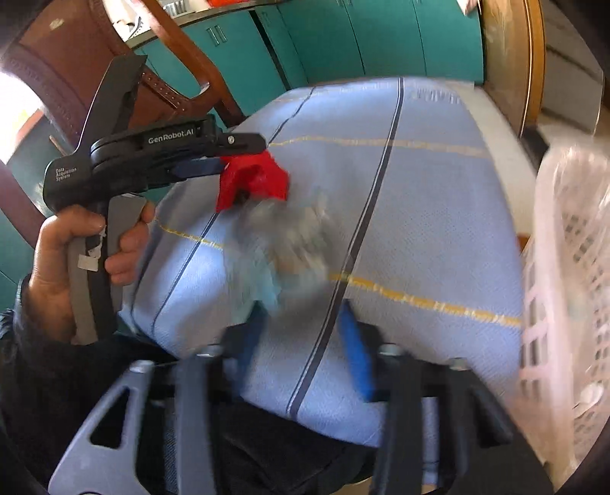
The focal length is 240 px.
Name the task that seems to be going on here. Handling small items with hand-held grippers
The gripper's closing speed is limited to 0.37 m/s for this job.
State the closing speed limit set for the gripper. 0.37 m/s
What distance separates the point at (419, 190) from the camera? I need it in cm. 16.8 cm
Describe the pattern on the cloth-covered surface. It is light blue with dark stripes and thin yellow lines crossing them.
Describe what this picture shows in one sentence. A person's hand holds a dark gripper device near a red item and a blurry translucent item over a blue striped cloth surface, with a pale plastic basket on the right and teal cabinets behind.
